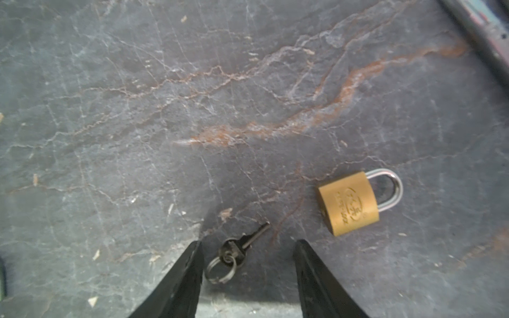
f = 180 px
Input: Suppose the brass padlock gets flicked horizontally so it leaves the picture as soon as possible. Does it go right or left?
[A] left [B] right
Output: B
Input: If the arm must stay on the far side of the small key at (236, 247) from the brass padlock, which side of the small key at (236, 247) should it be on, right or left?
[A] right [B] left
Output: B
